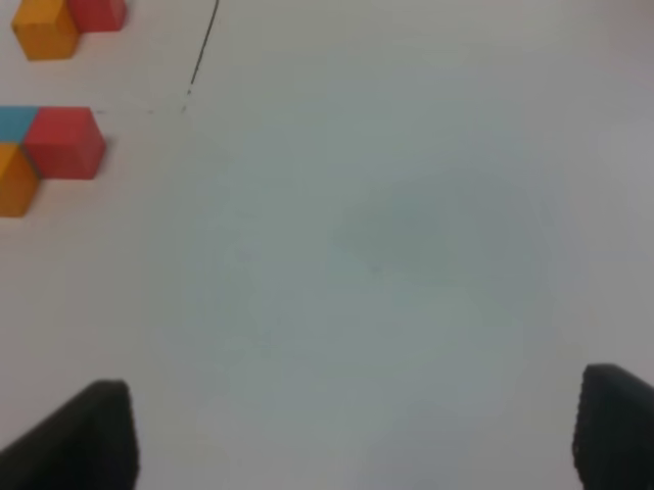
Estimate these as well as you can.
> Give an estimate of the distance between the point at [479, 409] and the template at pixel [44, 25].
~44 cm
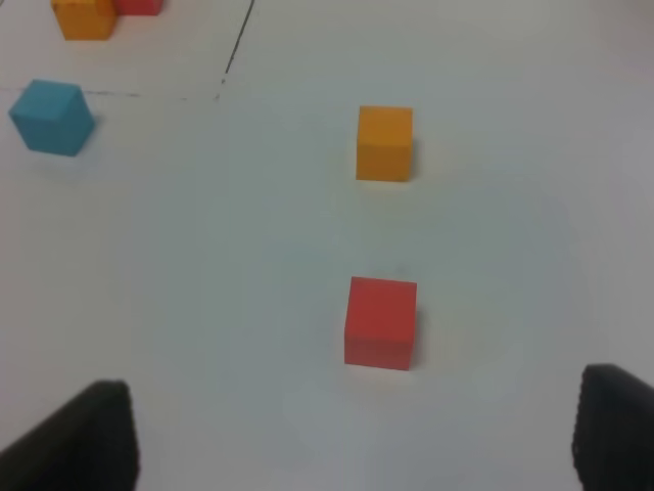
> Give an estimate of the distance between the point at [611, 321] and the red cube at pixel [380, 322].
~14 cm
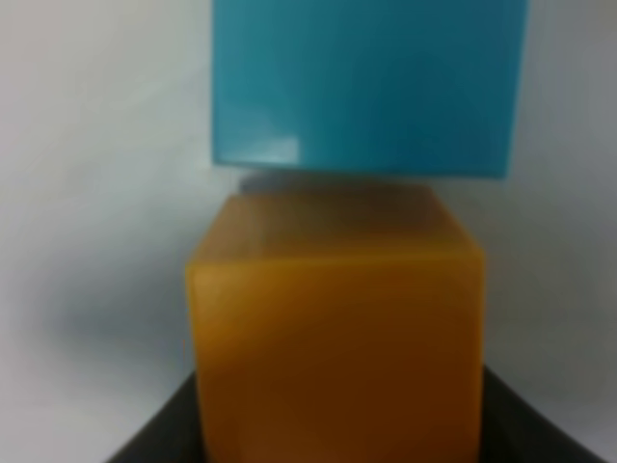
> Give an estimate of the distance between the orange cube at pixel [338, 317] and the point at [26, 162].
~7 cm
